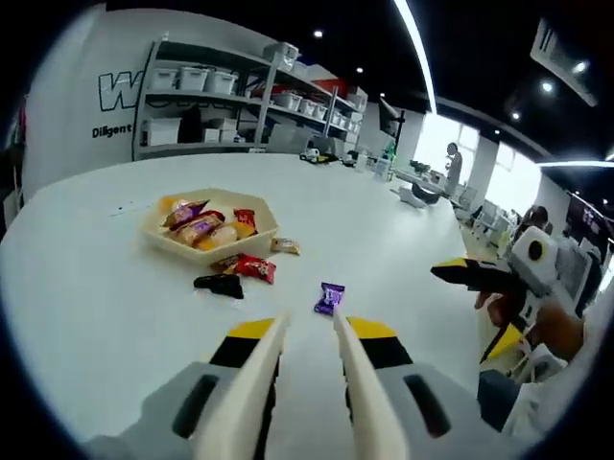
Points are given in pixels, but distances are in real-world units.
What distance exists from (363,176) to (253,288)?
3.584 ft

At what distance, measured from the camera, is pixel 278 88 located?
107.96 inches

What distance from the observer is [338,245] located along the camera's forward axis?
12.98 inches

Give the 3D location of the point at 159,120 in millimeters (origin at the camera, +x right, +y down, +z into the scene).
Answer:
(-1514, -1104, 1376)

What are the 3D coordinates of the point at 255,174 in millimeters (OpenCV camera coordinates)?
(-187, -188, 653)

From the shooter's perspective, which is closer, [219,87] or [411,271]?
[411,271]

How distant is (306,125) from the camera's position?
11.547 ft

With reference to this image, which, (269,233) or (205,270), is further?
(269,233)

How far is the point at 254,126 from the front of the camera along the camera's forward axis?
2.727 meters

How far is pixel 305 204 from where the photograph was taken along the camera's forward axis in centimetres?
47.5

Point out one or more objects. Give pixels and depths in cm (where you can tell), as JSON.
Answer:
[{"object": "red packet", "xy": [255, 267], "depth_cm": 21.6}, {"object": "white bench", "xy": [116, 287]}, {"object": "purple wrapped candy", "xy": [330, 299], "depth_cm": 20.2}, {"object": "shallow beige container", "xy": [213, 229], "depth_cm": 24.9}]

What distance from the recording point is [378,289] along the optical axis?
0.245 meters

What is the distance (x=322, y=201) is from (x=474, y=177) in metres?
5.692

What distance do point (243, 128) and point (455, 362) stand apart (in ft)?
10.457

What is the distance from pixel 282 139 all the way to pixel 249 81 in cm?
132.2

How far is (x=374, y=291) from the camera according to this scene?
24.1 centimetres

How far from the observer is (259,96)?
87.67 inches

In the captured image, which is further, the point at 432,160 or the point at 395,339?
the point at 432,160
